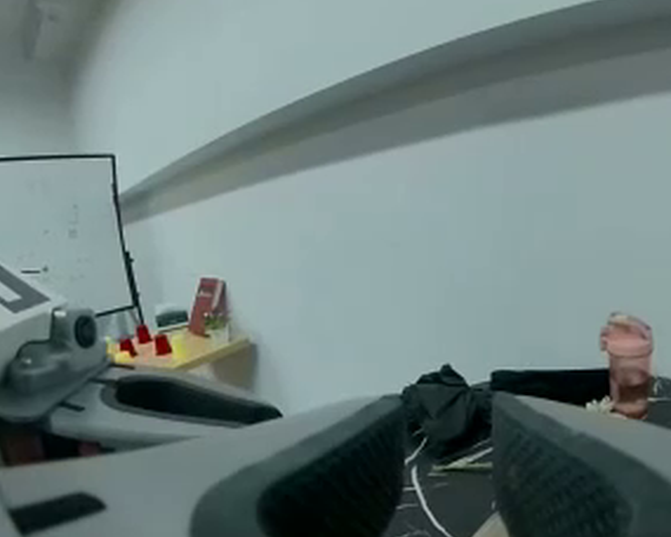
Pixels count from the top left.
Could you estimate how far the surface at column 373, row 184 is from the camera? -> approximately 37.3 inches
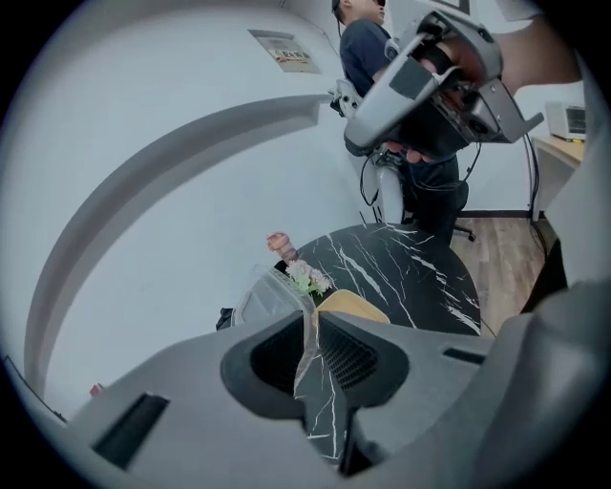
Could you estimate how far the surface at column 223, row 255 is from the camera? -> approximately 23.9 inches
